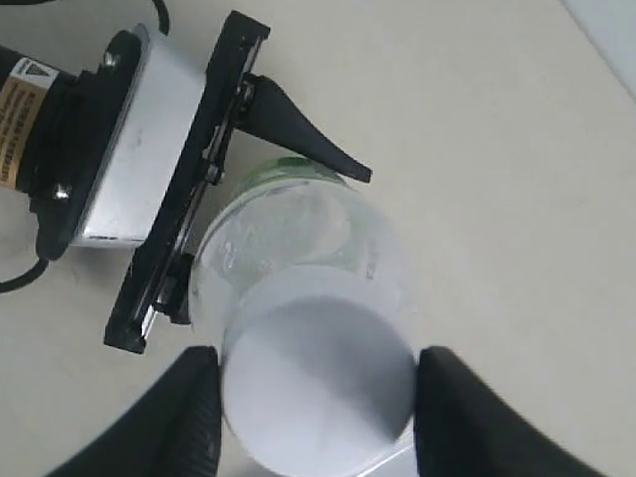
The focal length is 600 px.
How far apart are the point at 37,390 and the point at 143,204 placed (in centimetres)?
16.0

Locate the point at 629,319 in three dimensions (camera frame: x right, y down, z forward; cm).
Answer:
(18.6, 4.8, 36.6)

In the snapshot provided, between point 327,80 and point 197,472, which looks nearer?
point 197,472

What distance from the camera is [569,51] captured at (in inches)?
15.39

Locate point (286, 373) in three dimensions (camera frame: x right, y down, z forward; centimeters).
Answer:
(-0.5, 2.4, 10.6)

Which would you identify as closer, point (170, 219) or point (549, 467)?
point (549, 467)

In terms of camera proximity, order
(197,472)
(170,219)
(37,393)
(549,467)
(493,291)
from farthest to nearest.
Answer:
1. (493,291)
2. (37,393)
3. (170,219)
4. (197,472)
5. (549,467)

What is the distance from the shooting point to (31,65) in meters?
0.248

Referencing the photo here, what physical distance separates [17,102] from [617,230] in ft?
1.100

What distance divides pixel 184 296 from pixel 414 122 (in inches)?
6.94

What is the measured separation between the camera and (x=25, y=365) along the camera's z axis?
0.306 meters

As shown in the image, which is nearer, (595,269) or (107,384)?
(107,384)

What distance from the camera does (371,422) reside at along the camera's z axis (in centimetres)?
8.8

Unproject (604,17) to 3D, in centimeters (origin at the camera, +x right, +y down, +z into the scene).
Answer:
(17.6, -13.6, 37.3)

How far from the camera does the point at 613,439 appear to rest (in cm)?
35.1

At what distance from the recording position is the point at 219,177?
260 mm

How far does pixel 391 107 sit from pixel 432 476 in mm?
311

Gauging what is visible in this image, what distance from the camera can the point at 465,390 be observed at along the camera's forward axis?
0.093 metres

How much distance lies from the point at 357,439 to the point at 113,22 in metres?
0.325

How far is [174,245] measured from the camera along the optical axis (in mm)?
281

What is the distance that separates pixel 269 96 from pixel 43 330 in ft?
0.549

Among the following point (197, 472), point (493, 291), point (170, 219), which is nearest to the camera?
point (197, 472)

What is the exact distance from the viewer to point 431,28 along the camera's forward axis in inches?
14.86
